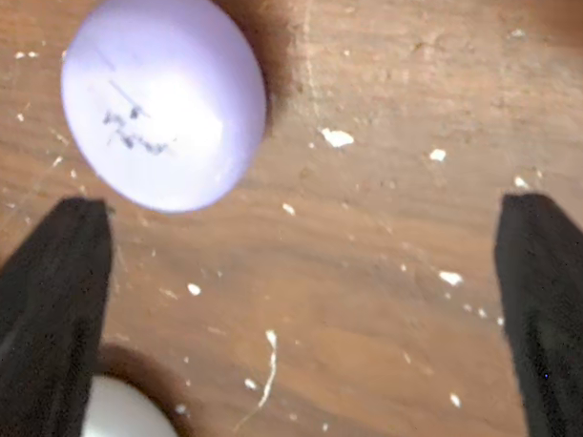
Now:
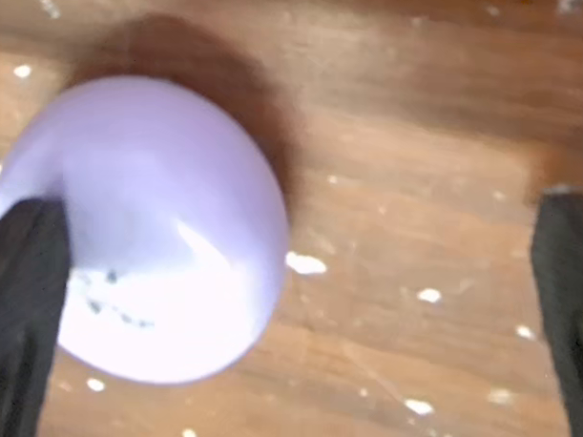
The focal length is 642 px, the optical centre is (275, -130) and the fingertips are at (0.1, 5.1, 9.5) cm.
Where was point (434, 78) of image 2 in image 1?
out of view
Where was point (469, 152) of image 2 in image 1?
[439, 11]
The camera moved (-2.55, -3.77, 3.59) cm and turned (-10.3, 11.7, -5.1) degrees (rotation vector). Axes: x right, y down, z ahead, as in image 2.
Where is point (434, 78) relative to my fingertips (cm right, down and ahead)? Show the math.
Match in image 1: out of view, so can't triangulate
Depth ≈ 9.7 cm
Right of the camera ≈ 2.4 cm
Down from the camera ≈ 2.9 cm
From the fingertips = (right, down, depth) - fingertips = (2.4, 2.9, 9.7) - (0.1, 5.1, 9.5) = (2.3, -2.2, 0.2) cm
Is that point where the fingertips would close? no
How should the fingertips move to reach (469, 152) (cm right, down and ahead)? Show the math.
Match in image 1: (439, 11)
Lens distortion: small
Without the rotation = (439, 11) rotated by (10.3, -11.7, 5.1) degrees = (295, -102)
Disparity in y = -102 - 152 = -254 px
Pixels from centre = -102 - (-130) = 28 px
Depth = (focal length × move down - pixels from centre × move ahead) / disparity = (642 × (-3.77) - 28 × 3.59) / (-254) = (-2420.34 - 100.52) / (-254) = -2520.86 / (-254) = 9.9 cm
Right of the camera ≈ 3.0 cm
Down from the camera ≈ 4.1 cm
From the fingertips = (right, down, depth) - fingertips = (3.0, 4.1, 9.9) - (0.1, 5.1, 9.5) = (2.9, -1.0, 0.4) cm
Is that point where the fingertips would close? maybe
